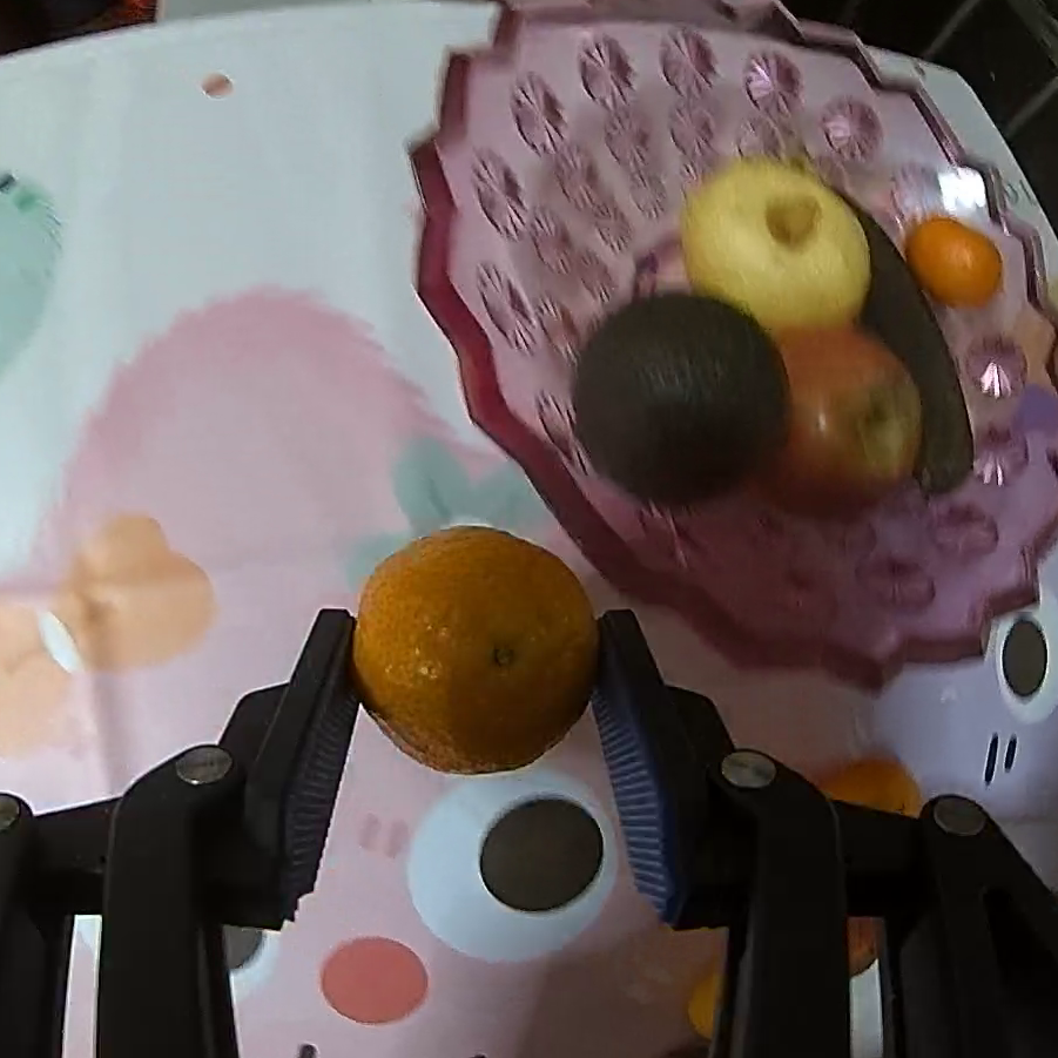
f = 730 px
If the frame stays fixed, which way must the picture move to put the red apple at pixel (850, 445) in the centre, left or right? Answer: left
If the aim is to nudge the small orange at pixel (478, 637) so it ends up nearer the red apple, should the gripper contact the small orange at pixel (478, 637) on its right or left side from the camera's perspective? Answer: left
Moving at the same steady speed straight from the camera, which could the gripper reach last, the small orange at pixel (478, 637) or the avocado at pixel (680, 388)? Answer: the avocado
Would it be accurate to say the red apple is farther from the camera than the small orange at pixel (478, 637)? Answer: yes
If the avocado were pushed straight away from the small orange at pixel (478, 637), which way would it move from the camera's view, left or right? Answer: right
